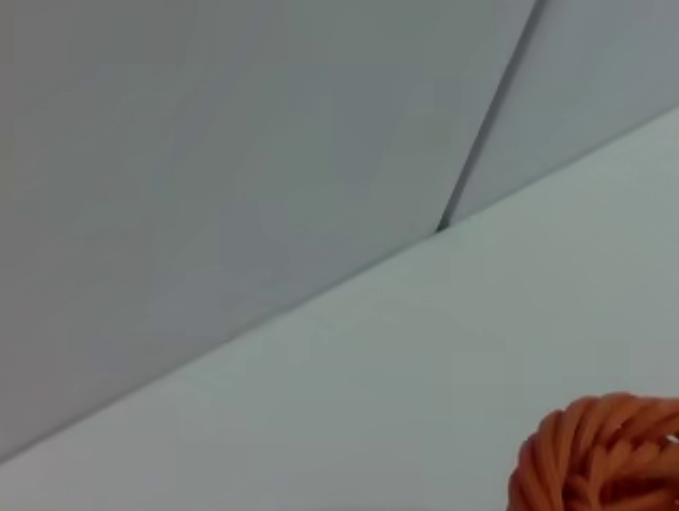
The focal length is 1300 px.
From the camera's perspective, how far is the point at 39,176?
0.237m

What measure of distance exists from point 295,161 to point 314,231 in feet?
0.116

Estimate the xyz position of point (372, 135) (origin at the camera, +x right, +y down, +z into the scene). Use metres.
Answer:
(0.008, -0.029, 0.316)

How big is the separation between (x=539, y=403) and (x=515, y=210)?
0.072 meters

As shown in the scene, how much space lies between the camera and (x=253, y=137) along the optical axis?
27.9cm

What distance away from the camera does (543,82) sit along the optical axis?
1.193 feet

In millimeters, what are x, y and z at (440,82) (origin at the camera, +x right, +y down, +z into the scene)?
(25, -43, 321)

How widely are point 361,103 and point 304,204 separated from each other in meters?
0.030

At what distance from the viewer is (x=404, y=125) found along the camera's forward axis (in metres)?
0.324

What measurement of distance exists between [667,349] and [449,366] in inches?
2.66

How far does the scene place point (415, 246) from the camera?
381mm

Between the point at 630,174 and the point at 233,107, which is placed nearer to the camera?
the point at 233,107

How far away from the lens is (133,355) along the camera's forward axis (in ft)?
1.010

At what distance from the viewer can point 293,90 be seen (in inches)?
10.90

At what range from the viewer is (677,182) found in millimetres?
430

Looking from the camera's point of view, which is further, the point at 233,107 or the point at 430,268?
the point at 430,268

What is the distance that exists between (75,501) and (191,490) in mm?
27

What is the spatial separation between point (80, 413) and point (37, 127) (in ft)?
0.335

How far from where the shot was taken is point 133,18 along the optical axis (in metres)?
0.225

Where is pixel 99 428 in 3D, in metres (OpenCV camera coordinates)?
(-0.058, 0.042, 0.314)
